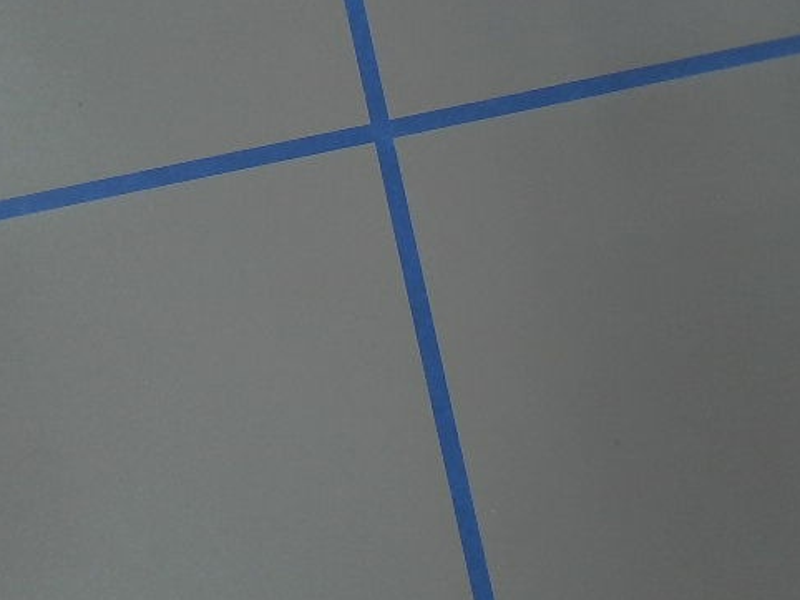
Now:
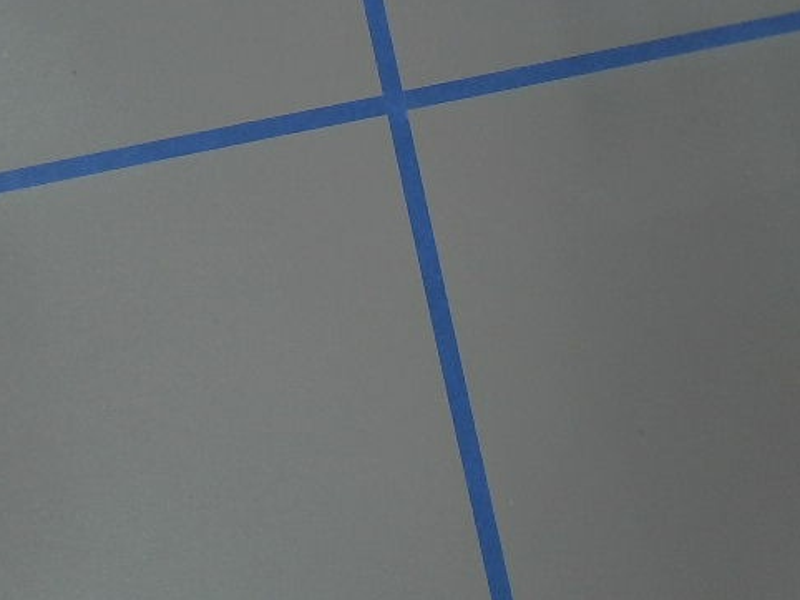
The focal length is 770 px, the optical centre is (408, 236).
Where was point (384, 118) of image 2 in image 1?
[371, 146]
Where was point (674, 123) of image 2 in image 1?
[647, 149]
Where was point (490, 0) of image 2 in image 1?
[472, 34]
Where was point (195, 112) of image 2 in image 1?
[193, 140]
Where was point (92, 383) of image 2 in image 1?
[94, 397]
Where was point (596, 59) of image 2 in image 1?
[573, 88]
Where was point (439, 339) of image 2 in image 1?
[424, 355]
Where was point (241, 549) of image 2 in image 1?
[235, 557]
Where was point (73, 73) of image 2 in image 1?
[79, 105]
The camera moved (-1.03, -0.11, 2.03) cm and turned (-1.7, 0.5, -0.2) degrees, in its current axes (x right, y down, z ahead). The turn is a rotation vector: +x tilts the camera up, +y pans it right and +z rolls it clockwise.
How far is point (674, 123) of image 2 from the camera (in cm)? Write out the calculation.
Same point in image 1: (647, 149)
Lens distortion: small
Corrected for the turn = (647, 149) rotated by (1.7, -0.5, 0.2) degrees = (641, 127)
Shift in x = 641 - 674 = -33 px
Pixels from centre = 641 - 408 = 233 px
Depth = (focal length * move right - pixels from centre * move ahead) / shift = (770 * (-1.03) - 233 * 2.03) / (-33) = (-793.1 - 472.99) / (-33) = -1266.09 / (-33) = 38.4 cm
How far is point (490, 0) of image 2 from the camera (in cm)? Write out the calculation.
Same point in image 1: (472, 34)
Lens distortion: small
Corrected for the turn = (472, 34) rotated by (1.7, -0.5, 0.2) degrees = (466, 10)
Shift in x = 466 - 490 = -24 px
Pixels from centre = 466 - 408 = 58 px
Depth = (focal length * move right - pixels from centre * move ahead) / shift = (770 * (-1.03) - 58 * 2.03) / (-24) = (-793.1 - 117.74) / (-24) = -910.84 / (-24) = 38.0 cm
